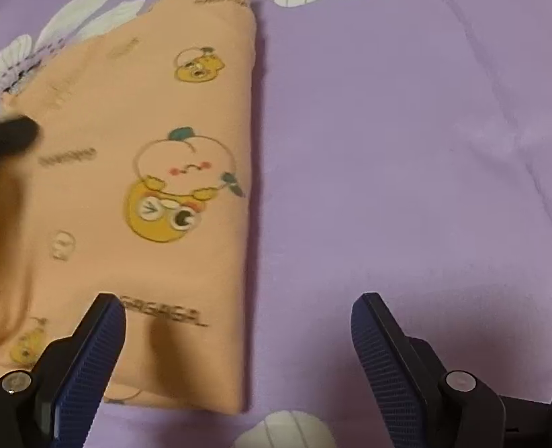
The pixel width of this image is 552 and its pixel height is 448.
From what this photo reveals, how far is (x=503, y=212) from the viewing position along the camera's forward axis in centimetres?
15.2

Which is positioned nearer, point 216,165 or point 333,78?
point 216,165

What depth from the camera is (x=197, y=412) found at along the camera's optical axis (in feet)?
0.486

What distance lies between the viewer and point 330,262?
0.161 m

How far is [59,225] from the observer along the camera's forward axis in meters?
0.167

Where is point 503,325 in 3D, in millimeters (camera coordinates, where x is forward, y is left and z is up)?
(133, -84, -38)

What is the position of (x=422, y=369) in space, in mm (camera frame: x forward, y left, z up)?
(84, -32, -32)

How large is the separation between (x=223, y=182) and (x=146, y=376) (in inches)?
3.25

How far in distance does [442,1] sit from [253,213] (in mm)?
177

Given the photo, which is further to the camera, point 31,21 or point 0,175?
point 31,21

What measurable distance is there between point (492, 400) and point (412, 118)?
0.143 metres

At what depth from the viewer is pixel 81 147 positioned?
7.04 inches

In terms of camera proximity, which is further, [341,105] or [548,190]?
[341,105]

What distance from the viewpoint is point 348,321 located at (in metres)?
0.150

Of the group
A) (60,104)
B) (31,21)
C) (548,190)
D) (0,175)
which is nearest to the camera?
(548,190)

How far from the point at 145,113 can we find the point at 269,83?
7.4 centimetres

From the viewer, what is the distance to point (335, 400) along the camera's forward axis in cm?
13.8

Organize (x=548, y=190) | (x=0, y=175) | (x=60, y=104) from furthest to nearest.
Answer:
(x=60, y=104) → (x=0, y=175) → (x=548, y=190)

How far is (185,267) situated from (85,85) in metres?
0.122

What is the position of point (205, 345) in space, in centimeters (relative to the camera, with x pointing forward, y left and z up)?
(14.5, 2.5, -4.4)

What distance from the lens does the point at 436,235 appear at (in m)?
0.155

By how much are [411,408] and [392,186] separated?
0.360ft

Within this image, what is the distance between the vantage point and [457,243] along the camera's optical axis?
0.151 m
